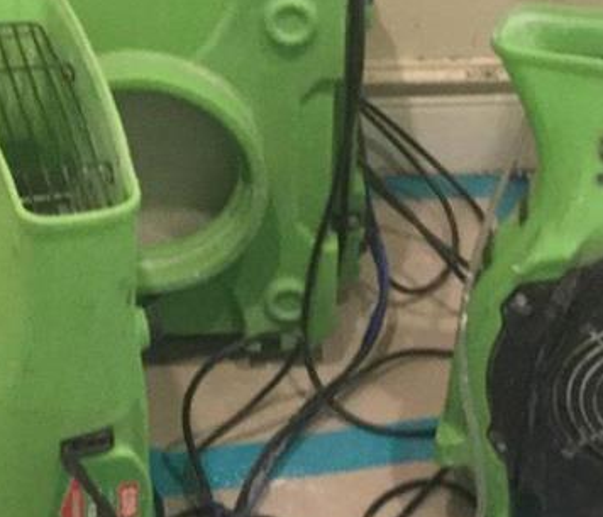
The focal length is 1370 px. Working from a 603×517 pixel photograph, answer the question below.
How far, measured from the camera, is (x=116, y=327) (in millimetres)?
972

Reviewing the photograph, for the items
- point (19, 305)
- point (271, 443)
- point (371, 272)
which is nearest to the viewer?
point (19, 305)

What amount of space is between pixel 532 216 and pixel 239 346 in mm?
450

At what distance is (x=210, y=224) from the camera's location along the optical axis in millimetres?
1367

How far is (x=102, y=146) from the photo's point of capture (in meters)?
1.00

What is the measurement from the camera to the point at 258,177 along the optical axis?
4.25 ft

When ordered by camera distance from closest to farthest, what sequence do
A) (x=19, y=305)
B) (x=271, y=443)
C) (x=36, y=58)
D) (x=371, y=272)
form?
1. (x=19, y=305)
2. (x=36, y=58)
3. (x=271, y=443)
4. (x=371, y=272)

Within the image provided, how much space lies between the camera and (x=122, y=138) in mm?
964

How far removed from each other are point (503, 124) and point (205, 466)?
2.07 ft

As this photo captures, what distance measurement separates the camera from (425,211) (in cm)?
169

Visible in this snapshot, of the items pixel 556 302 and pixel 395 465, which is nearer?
pixel 556 302

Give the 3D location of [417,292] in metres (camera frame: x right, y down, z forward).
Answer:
(0.13, 0.04, 1.58)

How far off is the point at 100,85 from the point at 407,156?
75 centimetres

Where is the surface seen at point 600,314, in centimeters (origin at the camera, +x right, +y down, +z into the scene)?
(24, 4, 109)

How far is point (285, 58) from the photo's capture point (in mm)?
1257

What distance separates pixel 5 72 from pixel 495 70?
0.77 m

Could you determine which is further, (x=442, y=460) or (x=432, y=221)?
(x=432, y=221)

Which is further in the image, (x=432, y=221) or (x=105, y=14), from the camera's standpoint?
(x=432, y=221)

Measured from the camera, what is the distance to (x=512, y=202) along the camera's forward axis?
5.63 ft

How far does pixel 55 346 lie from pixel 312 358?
545 millimetres

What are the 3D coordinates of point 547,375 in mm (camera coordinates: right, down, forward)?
(202, 95, 1131)

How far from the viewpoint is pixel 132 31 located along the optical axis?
1234 mm

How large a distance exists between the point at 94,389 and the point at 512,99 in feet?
2.90
